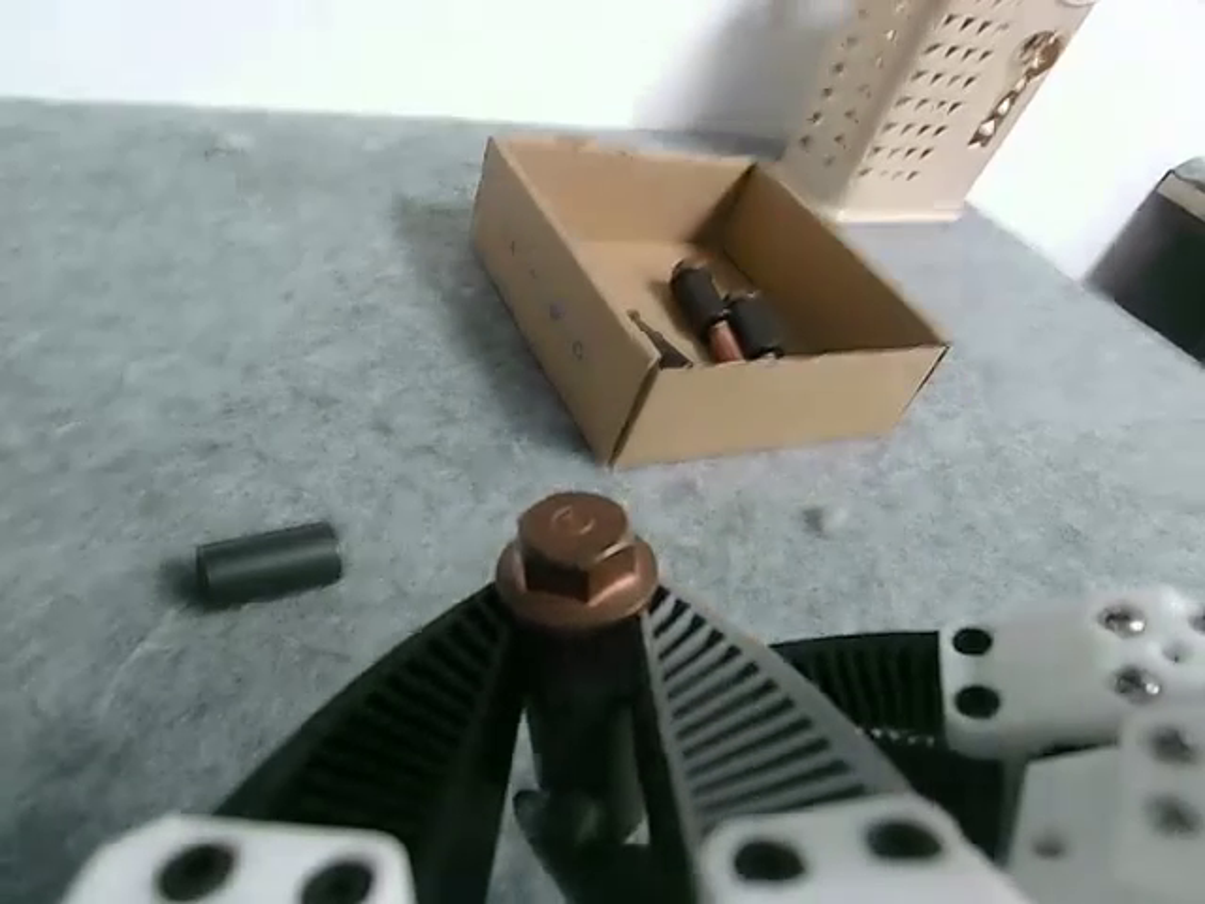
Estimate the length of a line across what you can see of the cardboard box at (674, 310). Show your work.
Actual size ≈ 18.6 cm
Edge pixels: (499, 291), (943, 341)
Apparent size = √((943 - 499)² + (341 - 291)²) = 447 px
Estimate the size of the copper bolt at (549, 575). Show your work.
Actual size ≈ 2.0 cm
Edge pixels: (503, 599), (633, 534)
Apparent size = √((633 - 503)² + (599 - 534)²) = 145 px
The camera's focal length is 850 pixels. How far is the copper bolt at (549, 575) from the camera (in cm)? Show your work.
Distance from the camera = focal length × actual size / apparent size = 850 × 2.0 / 145 = 11.7 cm
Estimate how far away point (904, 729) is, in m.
0.13
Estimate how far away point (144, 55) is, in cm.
37.7
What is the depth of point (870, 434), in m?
0.37
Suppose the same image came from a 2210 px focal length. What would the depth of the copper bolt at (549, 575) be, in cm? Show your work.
Distance from the camera = focal length × actual size / apparent size = 2210 × 2.0 / 145 = 30.5 cm
